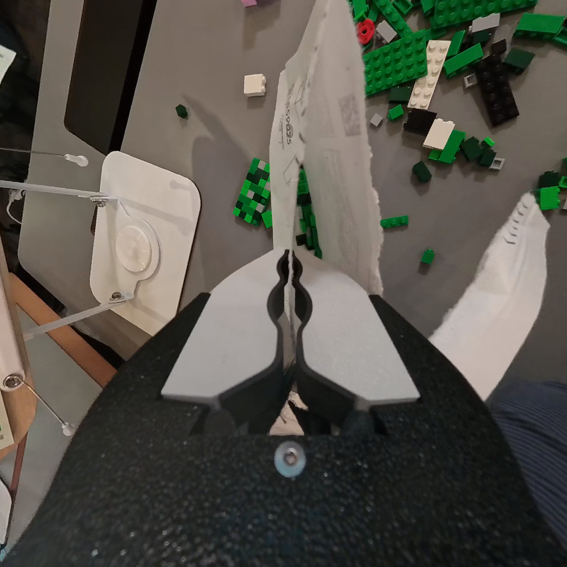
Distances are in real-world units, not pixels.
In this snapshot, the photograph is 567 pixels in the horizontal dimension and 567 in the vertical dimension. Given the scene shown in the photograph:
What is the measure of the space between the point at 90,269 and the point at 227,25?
1.238ft

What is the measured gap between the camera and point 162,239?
1.151ft

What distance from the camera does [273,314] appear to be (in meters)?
0.102

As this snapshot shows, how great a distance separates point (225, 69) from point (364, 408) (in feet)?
1.112

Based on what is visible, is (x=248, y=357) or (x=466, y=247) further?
(x=466, y=247)

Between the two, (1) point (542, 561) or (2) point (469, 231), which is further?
(2) point (469, 231)

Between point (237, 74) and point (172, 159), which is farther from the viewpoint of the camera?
point (172, 159)

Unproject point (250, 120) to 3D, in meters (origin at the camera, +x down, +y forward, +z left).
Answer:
(-0.170, 0.276, 0.034)

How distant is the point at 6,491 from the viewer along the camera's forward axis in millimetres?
601

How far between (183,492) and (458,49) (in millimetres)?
298

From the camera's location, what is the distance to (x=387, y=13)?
0.675 ft

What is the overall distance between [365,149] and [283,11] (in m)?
0.261

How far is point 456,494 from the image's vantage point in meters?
0.047

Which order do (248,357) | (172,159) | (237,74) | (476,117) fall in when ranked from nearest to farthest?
(248,357), (476,117), (237,74), (172,159)

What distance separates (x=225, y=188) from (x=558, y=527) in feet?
1.165

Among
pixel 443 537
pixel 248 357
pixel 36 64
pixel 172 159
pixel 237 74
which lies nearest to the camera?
pixel 443 537

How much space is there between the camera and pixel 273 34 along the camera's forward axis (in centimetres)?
24.9

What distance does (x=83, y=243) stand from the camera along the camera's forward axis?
41.8cm

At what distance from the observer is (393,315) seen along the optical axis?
8.8 centimetres

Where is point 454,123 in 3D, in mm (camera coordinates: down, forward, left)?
(-129, 210, -138)

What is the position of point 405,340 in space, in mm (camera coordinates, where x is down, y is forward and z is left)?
(17, 79, -35)

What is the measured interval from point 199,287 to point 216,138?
0.177 metres

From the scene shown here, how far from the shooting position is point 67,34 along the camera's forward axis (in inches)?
13.53
